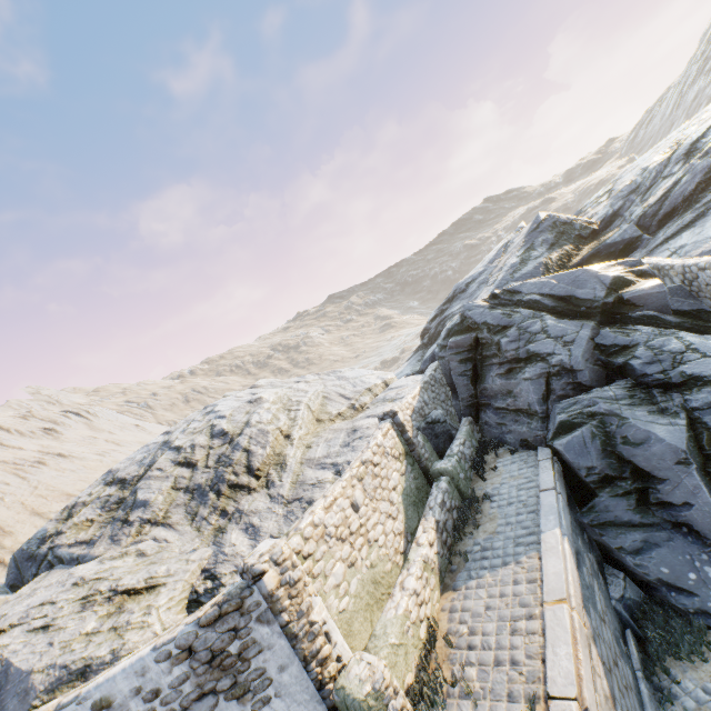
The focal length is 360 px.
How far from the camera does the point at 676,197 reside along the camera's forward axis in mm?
14602

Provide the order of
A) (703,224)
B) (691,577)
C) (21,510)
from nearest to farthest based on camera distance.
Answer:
(691,577) → (703,224) → (21,510)

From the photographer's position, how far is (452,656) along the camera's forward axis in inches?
238

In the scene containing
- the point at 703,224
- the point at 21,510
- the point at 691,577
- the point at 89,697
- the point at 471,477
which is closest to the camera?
the point at 89,697

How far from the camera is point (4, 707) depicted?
270 inches

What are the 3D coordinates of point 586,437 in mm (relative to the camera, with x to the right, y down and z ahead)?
(5765, 2042, 8891)

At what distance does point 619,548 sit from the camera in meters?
8.28

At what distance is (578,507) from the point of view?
31.3 ft

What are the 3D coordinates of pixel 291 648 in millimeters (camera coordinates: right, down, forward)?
(-982, 4500, 5465)

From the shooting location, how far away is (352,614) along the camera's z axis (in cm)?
650

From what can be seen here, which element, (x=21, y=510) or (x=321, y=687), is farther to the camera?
(x=21, y=510)

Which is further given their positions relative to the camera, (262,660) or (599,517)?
(599,517)

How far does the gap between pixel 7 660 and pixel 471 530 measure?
1046 centimetres

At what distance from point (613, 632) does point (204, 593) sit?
9.01 meters

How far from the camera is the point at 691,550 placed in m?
7.70

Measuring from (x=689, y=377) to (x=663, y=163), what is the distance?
1417 cm

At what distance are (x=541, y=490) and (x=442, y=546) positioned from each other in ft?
9.06

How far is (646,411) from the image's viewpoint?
28.0 ft

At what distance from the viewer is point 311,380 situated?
22.2 m

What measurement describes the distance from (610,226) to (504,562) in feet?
58.8

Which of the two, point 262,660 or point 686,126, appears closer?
point 262,660

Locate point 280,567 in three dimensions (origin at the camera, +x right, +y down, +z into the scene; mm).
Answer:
(-1185, 3344, 5617)

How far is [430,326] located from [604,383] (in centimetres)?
1506
